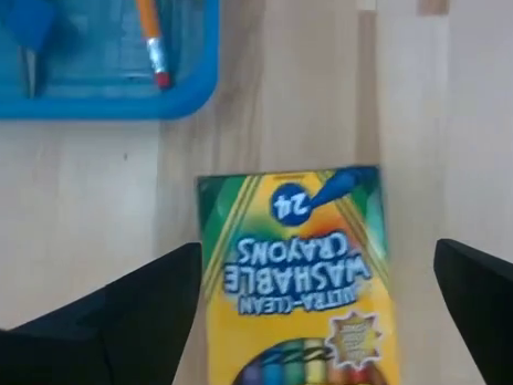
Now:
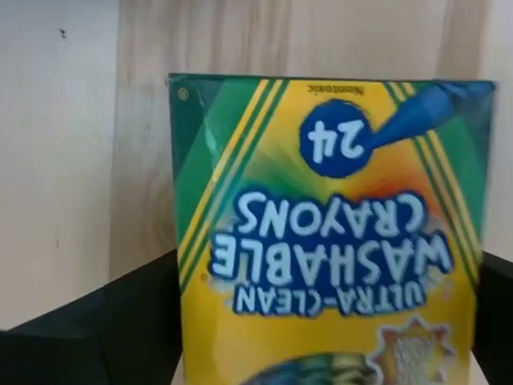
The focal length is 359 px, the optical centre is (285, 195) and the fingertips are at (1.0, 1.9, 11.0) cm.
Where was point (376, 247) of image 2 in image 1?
[321, 266]
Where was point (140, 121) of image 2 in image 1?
[173, 204]
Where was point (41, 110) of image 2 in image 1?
[111, 200]
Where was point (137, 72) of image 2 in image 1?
[169, 175]
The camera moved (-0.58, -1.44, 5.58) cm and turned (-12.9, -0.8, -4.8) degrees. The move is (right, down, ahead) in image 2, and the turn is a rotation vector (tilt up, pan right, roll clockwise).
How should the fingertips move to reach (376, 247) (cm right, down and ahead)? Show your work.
Same point in image 1: (321, 266)
Lens distortion: small
With the camera's turn undone = (321, 266) rotated by (12.9, 0.8, 4.8) degrees = (323, 187)
Disparity in y = 187 - 247 = -60 px
Pixels from centre = 187 - 195 = -8 px
Depth = (focal length * move down - pixels from centre * move ahead) / disparity = (359 * (-1.44) - (-8) * 5.58) / (-60) = (-516.96 - (-44.64)) / (-60) = -472.32 / (-60) = 7.9 cm
Right of the camera = (x - centre x) * depth / focal length = (376 - 285) * 7.9 / 359 = 2.0 cm
Down from the camera = (y - centre y) * depth / focal length = (247 - 195) * 7.9 / 359 = 1.1 cm
Offset = (right, down, depth) - fingertips = (2.0, 1.1, 7.9) - (1.0, 1.9, 11.0) = (1.0, -0.8, -3.1) cm
Between the fingers? maybe
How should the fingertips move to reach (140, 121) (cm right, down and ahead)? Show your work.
Same point in image 1: (173, 204)
Lens distortion: small
With the camera's turn undone = (173, 204) rotated by (12.9, 0.8, 4.8) degrees = (179, 113)
Disparity in x = 179 - 140 = 39 px
Pixels from centre = 179 - 285 = -106 px
Depth = (focal length * move right - pixels from centre * move ahead) / disparity = (359 * (-0.58) - (-106) * 5.58) / 39 = (-208.22 - (-591.48)) / 39 = 383.26 / 39 = 9.8 cm
Right of the camera = (x - centre x) * depth / focal length = (140 - 285) * 9.8 / 359 = -4.0 cm
Down from the camera = (y - centre y) * depth / focal length = (121 - 195) * 9.8 / 359 = -2.0 cm
Offset = (right, down, depth) - fingertips = (-4.0, -2.0, 9.8) - (1.0, 1.9, 11.0) = (-5.0, -3.9, -1.2) cm
Between the fingers? no
